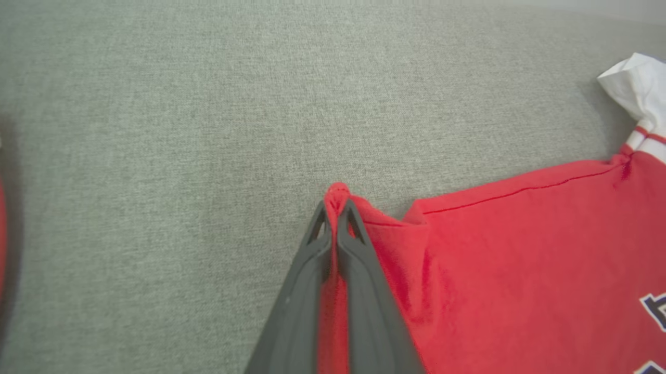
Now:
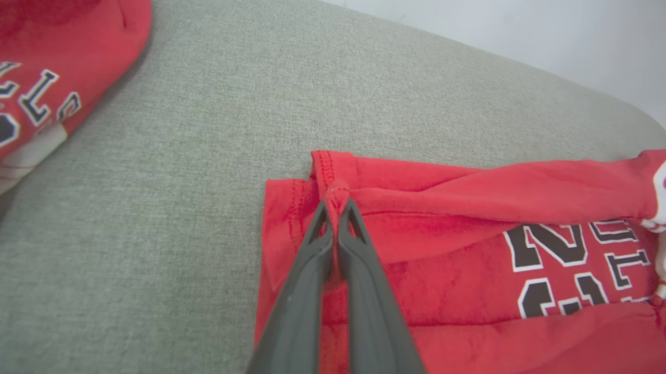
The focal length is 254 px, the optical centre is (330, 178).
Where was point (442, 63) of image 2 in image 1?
[482, 104]
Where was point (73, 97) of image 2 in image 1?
out of view
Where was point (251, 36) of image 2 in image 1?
[163, 159]
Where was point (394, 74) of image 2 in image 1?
[404, 165]
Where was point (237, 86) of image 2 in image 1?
[151, 294]
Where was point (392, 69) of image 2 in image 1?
[400, 153]
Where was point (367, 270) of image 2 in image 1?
on the gripper
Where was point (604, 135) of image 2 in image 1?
out of view
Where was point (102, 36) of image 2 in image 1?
out of view
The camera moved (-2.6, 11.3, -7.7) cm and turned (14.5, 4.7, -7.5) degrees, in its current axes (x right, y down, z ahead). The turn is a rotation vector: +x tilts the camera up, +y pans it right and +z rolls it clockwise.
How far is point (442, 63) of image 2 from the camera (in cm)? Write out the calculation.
Match in image 1: (482, 104)
Lens distortion: small
Without the rotation = (482, 104) rotated by (-14.5, -4.7, 7.5) degrees = (455, 189)
Parallax in y = 189 - 63 = 126 px
Pixels from centre = 189 - 178 = 11 px
Depth = (focal length × move down - pixels from centre × move ahead) / parallax = (254 × 11.3 - 11 × (-7.7)) / 126 = (2870.2 - (-84.7)) / 126 = 2954.9 / 126 = 23.5 cm
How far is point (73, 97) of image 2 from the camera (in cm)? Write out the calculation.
Match in image 1: out of view, so can't triangulate
Depth ≈ 10.4 cm
